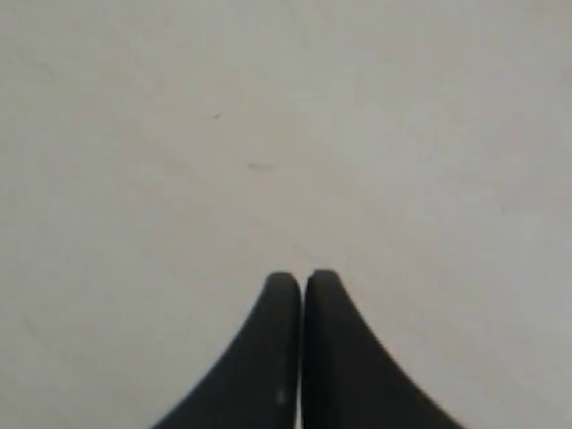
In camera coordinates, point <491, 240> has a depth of 276 mm.
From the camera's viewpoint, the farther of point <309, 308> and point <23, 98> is point <23, 98>.
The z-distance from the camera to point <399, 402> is 79 mm.
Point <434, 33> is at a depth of 241 mm.
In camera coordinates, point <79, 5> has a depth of 241 mm.
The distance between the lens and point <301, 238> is 277 mm.
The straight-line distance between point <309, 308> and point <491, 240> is 191 mm.
